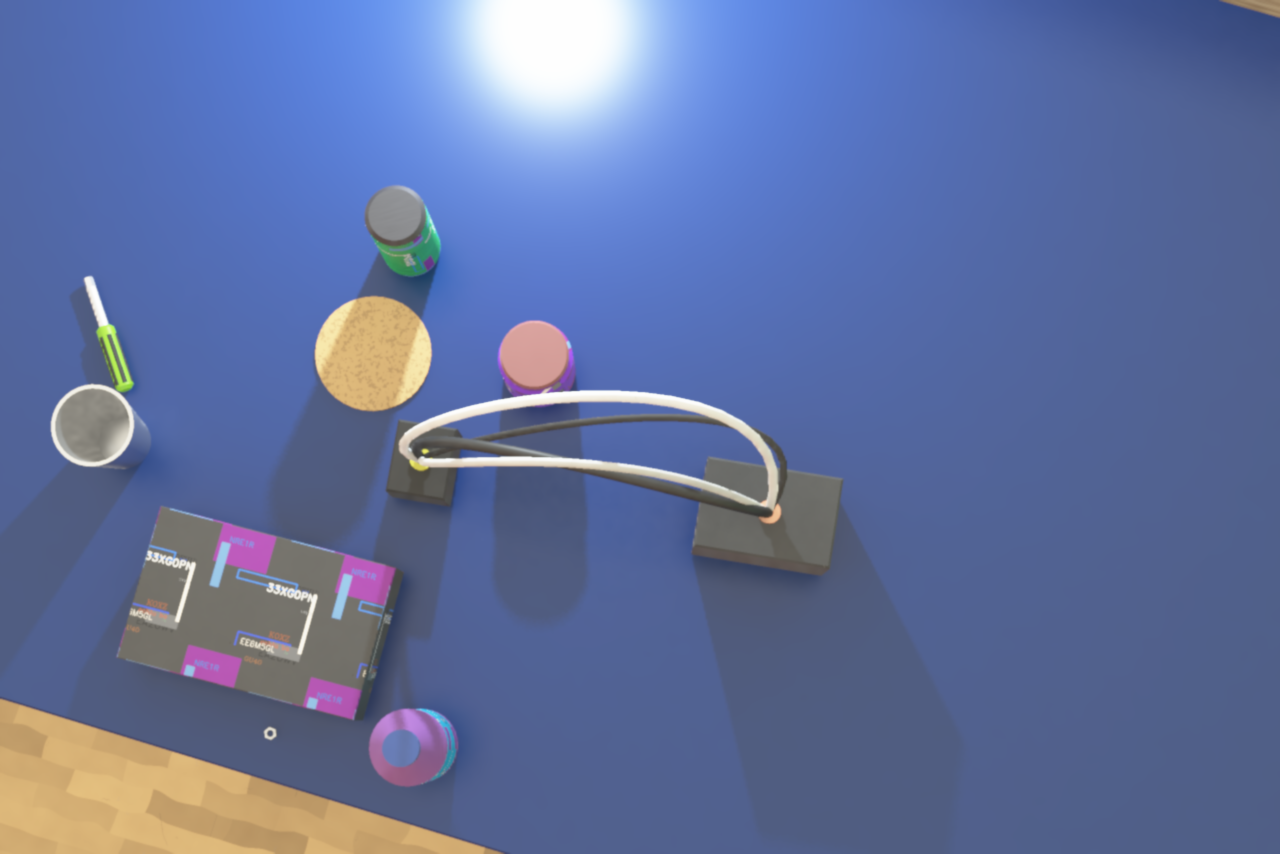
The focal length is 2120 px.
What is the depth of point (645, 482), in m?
1.71
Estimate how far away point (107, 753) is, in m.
2.54
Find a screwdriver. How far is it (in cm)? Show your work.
Position in the image: (109, 342)
Edges: (88, 277), (125, 390)
Span in the image = sqrt((125 - 88)**2 + (390 - 277)**2) = 119 px
Real span ~ 11.1 cm
Distance from the camera = focal length * real span / span in the image = 2120 * 11.1 / 119 = 197.7 cm
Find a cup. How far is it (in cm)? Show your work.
Position in the image: (99, 429)
Edges: (52, 422), (148, 430)
Span in the image = sqrt((148 - 52)**2 + (430 - 422)**2) = 96 px
Real span ~ 8.1 cm
Distance from the camera = focal length * real span / span in the image = 2120 * 8.1 / 96 = 178.9 cm
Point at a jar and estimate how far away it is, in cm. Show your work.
Position in the image: (536, 360)
Edges: (498, 362), (572, 354)
Span in the image = sqrt((572 - 498)**2 + (362 - 354)**2) = 74 px
Real span ~ 6.4 cm
Distance from the camera = focal length * real span / span in the image = 2120 * 6.4 / 74 = 183.4 cm
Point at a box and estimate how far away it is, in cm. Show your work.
Position in the image: (261, 614)
Edges: (139, 581), (383, 646)
Span in the image = sqrt((383 - 139)**2 + (646 - 581)**2) = 253 px
Real span ~ 21.8 cm
Distance from the camera = focal length * real span / span in the image = 2120 * 21.8 / 253 = 182.7 cm
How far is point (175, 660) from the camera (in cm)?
182.5
